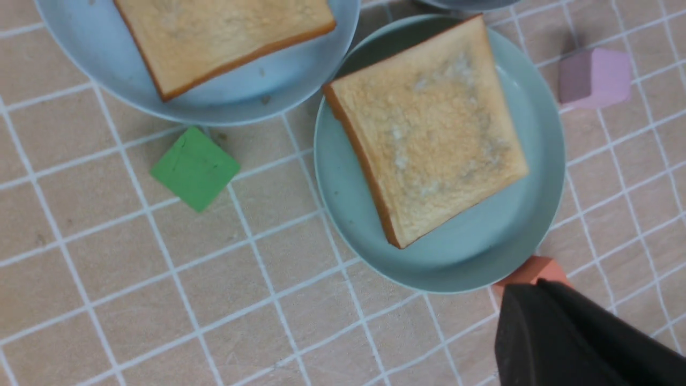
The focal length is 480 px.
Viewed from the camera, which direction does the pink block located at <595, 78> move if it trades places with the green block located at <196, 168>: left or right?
Left
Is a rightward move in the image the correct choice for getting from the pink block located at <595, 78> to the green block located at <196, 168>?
No
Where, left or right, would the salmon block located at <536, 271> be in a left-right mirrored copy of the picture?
Left
